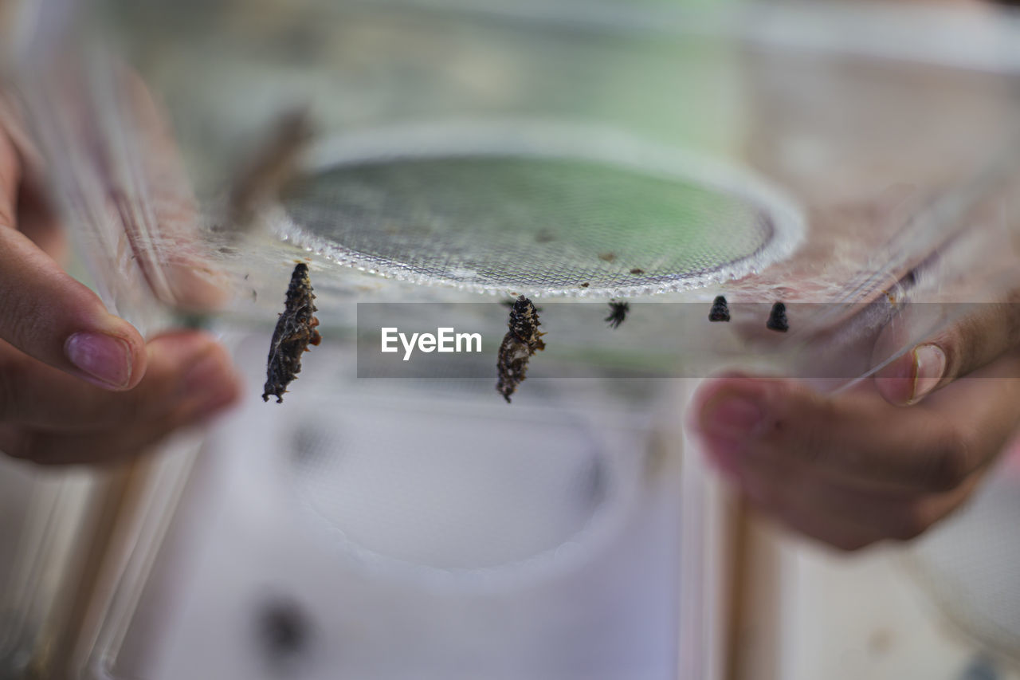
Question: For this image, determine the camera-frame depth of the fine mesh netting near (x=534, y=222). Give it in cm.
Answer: About 14.6 cm.

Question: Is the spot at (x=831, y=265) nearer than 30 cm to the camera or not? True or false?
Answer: True.

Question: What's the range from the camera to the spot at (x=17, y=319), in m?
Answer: About 0.142 m.

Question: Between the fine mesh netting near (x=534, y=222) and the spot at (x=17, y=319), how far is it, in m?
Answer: About 0.090 m.

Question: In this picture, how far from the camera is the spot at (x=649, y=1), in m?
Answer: About 0.116 m.

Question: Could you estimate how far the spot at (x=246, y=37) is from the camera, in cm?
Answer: About 12.0 cm.

